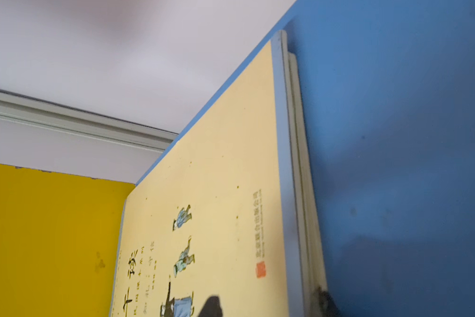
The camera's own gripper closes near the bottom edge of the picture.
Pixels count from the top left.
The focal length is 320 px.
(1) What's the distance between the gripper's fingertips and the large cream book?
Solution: approx. 5.9 cm
